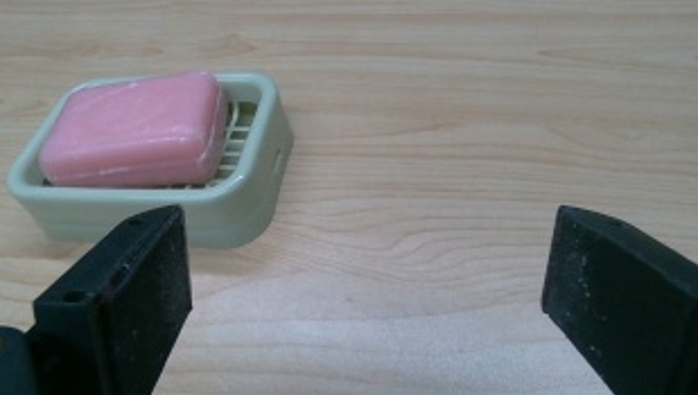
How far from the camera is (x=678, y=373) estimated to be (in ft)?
0.23

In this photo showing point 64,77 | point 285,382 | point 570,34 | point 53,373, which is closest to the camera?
point 53,373

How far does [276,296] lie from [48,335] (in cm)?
13.8

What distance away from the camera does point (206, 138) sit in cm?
20.9

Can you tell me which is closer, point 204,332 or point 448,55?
point 204,332

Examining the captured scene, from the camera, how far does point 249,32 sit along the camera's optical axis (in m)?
0.33

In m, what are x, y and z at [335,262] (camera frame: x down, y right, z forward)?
(0.028, -0.006, 0.206)

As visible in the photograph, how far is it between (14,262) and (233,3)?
233mm

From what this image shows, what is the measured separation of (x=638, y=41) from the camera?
278mm

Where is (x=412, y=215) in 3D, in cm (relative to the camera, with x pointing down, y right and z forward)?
(0.8, 2.8, 21.8)

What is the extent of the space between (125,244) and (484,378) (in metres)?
0.14

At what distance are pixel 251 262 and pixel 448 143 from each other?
0.365 feet

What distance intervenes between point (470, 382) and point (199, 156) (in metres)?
0.14

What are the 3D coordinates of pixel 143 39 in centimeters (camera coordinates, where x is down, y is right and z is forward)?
(-11.2, -14.6, 34.6)

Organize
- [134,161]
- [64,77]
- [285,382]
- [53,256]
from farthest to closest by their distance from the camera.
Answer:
[64,77] → [53,256] → [134,161] → [285,382]

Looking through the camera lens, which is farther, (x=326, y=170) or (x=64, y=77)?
(x=64, y=77)

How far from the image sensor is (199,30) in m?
0.34

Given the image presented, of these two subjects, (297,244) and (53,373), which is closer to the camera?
(53,373)

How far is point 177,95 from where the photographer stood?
0.723 feet

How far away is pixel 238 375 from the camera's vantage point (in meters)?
0.18

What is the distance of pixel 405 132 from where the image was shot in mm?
253

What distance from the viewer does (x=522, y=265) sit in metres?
0.20

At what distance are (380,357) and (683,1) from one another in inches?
10.96
